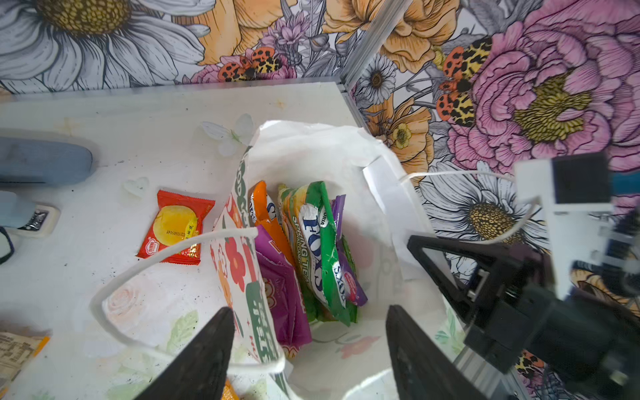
Q: relative to the grey-blue case seen at x=45, y=162, is the orange-topped packet seen at x=265, y=211 left or right in the picture?
A: right
Q: Would advancing the gripper 300 millimeters along its pointing direction leave the fingertips short of the point level with the orange-topped packet seen at x=265, y=211? (yes/no)
A: no
Q: Relative to the red-yellow packet seen at x=177, y=232, is the gripper positioned on the left or the right in this image?
A: right
Q: To get to the grey-blue case seen at x=45, y=162, does the red-yellow packet seen at x=177, y=232 need to travel up or down in the frame?
A: up
